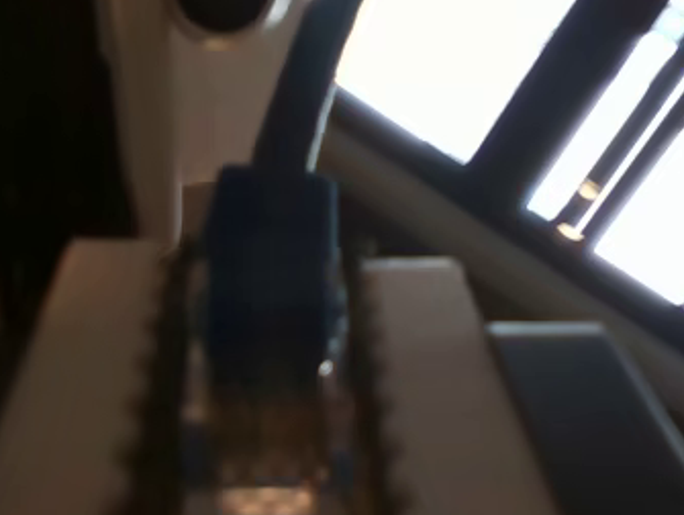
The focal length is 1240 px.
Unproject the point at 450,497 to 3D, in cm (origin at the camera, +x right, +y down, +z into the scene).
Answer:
(0.7, 1.6, 8.1)

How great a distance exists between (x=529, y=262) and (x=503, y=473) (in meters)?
2.429

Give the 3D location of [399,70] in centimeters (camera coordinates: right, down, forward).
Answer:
(12.0, -39.3, 263.8)

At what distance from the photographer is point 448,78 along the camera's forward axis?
2.618 meters

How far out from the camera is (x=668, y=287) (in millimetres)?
2617

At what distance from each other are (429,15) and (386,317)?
2579 millimetres

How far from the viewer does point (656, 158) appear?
2.555 m

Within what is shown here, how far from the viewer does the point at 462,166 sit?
2.506m

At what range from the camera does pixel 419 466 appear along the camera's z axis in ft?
0.276

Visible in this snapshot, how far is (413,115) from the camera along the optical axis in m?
2.628

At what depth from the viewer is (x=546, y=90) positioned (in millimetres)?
2471

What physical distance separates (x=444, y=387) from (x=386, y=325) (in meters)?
0.010

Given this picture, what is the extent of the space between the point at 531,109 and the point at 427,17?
1.061ft

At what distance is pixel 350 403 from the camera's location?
104 millimetres

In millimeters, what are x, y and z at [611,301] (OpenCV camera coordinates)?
(545, 90, 2553)

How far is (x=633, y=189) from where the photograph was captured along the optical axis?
2.557 meters
